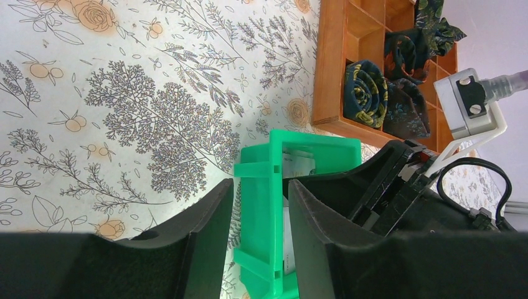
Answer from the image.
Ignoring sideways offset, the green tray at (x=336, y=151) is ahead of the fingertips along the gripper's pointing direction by 10.9 cm.
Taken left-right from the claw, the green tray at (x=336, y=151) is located 8.0 cm to the right.
